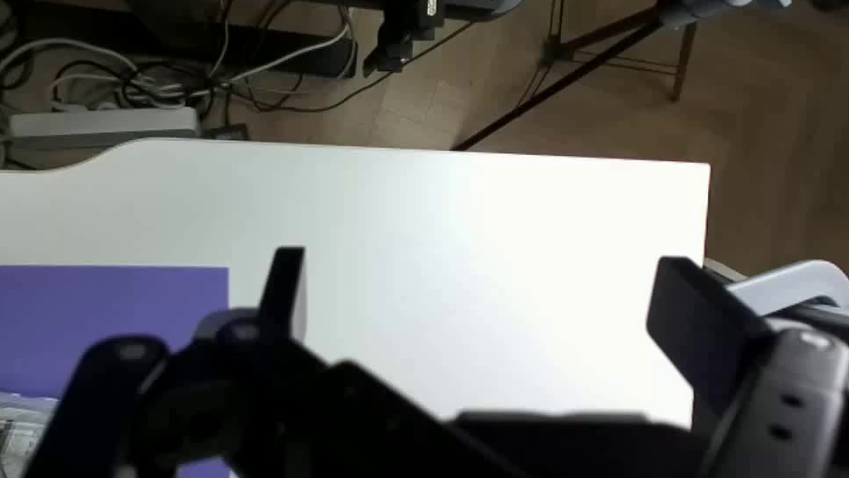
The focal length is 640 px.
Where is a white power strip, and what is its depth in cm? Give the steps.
Position in the image: (99, 129)
Edges: (10, 133), (198, 124)
Size in the image = √((198 − 10)² + (133 − 124)²) = 188 px
Real size ≈ 30.1 cm
Distance from the camera = focal length × real size ÷ size in the image = 640 × 30.1 ÷ 188 = 102.5 cm
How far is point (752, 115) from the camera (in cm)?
147.1
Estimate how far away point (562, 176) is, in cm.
54.4
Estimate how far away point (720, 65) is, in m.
1.453
